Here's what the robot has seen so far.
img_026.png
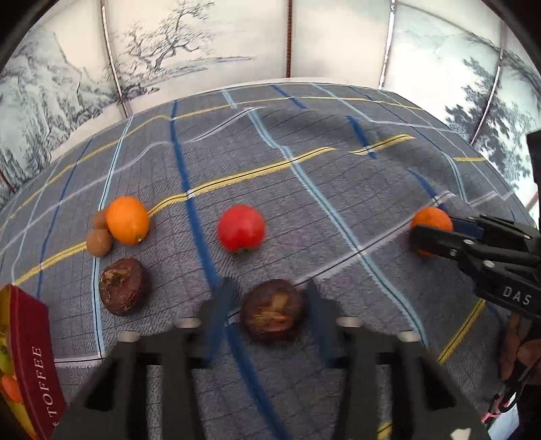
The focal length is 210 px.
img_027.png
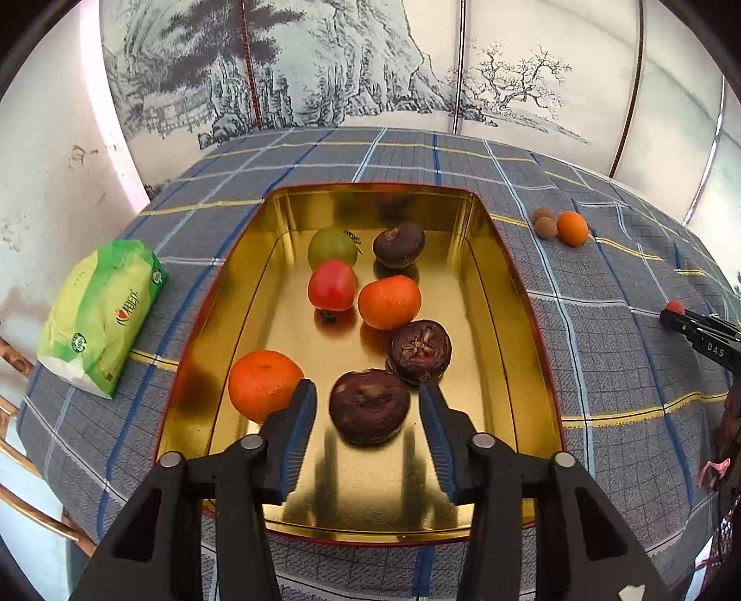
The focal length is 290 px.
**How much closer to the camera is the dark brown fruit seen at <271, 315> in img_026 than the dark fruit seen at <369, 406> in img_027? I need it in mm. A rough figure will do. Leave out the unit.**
35

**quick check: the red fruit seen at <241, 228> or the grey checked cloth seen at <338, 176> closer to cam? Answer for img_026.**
red fruit

